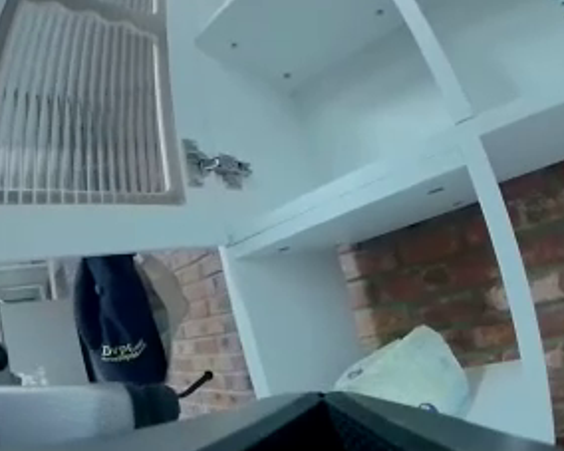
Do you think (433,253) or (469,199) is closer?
(469,199)

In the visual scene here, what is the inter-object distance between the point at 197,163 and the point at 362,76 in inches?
13.24

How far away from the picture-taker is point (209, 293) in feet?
2.943

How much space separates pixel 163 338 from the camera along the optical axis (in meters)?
0.535

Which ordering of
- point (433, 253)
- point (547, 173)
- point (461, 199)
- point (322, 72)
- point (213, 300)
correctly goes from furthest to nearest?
point (213, 300) → point (322, 72) → point (433, 253) → point (547, 173) → point (461, 199)

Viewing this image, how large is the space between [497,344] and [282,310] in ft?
1.198

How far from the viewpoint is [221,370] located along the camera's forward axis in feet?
2.861

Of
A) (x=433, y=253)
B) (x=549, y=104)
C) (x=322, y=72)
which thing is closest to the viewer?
(x=549, y=104)

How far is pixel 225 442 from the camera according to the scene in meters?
0.066

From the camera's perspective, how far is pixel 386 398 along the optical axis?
239 millimetres

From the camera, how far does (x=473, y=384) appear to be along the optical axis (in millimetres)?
301

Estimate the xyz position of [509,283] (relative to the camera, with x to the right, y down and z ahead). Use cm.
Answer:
(14.6, 3.6, 15.8)

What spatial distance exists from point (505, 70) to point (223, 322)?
0.881 metres

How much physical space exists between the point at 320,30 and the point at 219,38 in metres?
0.162

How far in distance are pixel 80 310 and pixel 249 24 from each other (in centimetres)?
53.1

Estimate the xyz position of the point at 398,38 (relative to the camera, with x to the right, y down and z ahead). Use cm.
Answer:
(18.9, -32.5, 44.9)

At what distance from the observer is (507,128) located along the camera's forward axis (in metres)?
0.170

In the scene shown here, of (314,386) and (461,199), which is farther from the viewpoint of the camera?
(314,386)

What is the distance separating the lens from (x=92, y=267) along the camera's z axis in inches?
18.68

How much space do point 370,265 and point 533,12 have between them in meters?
0.515

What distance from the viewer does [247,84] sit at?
0.486 metres

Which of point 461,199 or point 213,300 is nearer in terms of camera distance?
point 461,199

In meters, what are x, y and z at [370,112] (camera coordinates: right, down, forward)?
(0.147, -0.196, 0.485)
